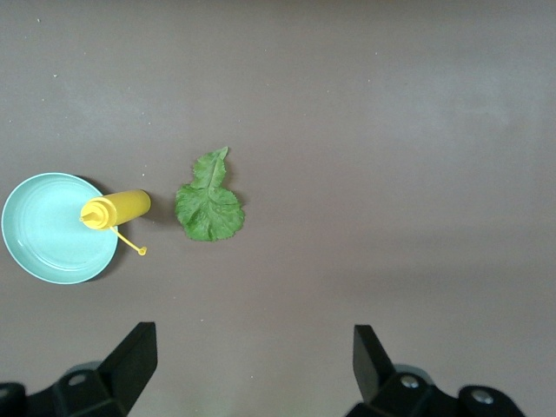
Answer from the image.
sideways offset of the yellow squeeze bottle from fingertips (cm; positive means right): -22.3
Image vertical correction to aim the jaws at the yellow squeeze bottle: up
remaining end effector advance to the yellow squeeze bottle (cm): 29.5
